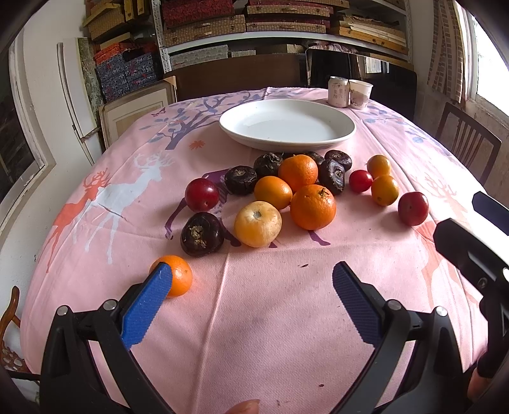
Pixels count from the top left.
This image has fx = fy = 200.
Question: Would the small orange mandarin at column 299, row 170 have to move rightward in the image to sit directly above or below the dark chestnut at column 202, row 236?
A: no B: yes
Answer: A

Question: Which side of the frame, right or left, would you cut away to lose the big orange at column 313, row 204 while keeping the dark chestnut?
A: left B: right
Answer: B

